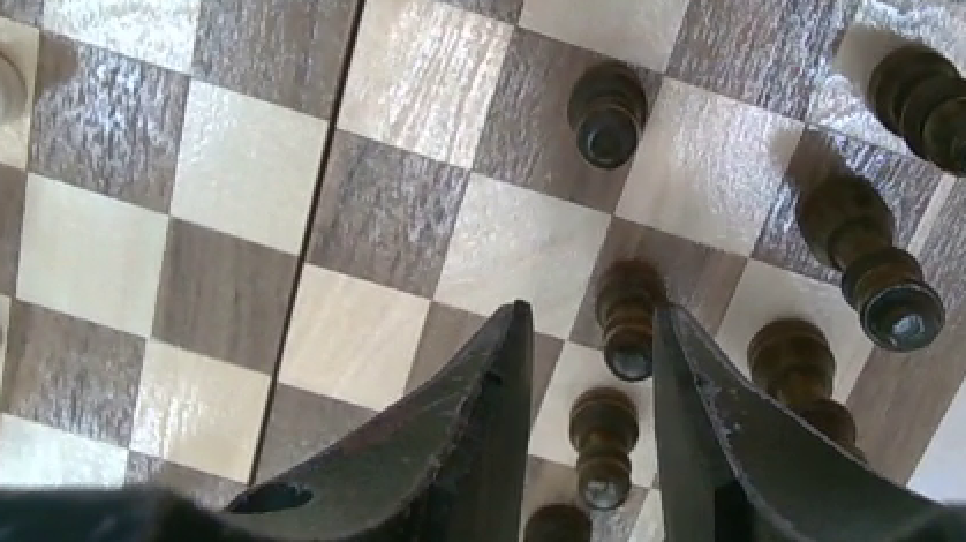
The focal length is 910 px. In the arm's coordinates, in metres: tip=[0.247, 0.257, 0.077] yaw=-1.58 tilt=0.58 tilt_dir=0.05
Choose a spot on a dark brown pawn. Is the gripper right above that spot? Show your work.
Dark brown pawn: pixel (556, 531)
Spot straight below the gripper: (601, 245)
Error right in the image ≈ -0.010 m
Error up in the image ≈ -0.069 m
Image right, in the arm's axes = (cos(yaw), sin(yaw)) = (cos(-1.58), sin(-1.58)) = (-0.009, -1.000)
Image up, in the arm's axes = (-sin(yaw), cos(yaw)) = (1.000, -0.009)
Move = error right × image right + error up × image up = -0.010 × (-0.009, -1.000) + (-0.069) × (1.000, -0.009) = (-0.069, 0.011) m
Target = tip + move = (0.247, 0.257) + (-0.069, 0.011) = (0.178, 0.268) m
Length of the move = √((-0.069)² + 0.011²) = 0.070 m
Lined up (within 0.02 m)? 0.070 ≥ 0.02, so no
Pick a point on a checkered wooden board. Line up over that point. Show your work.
Checkered wooden board: pixel (229, 109)
Spot straight below the gripper: (601, 245)
Error right in the image ≈ -0.074 m
Error up in the image ≈ 0.027 m
Image right, in the arm's axes = (cos(yaw), sin(yaw)) = (cos(-1.58), sin(-1.58)) = (-0.009, -1.000)
Image up, in the arm's axes = (-sin(yaw), cos(yaw)) = (1.000, -0.009)
Move = error right × image right + error up × image up = -0.074 × (-0.009, -1.000) + 0.027 × (1.000, -0.009) = (0.028, 0.074) m
Target = tip + move = (0.247, 0.257) + (0.028, 0.074) = (0.275, 0.331) m
Length of the move = √(0.028² + 0.074²) = 0.079 m
Already lined up (within 0.02 m)? 0.079 ≥ 0.02, so no
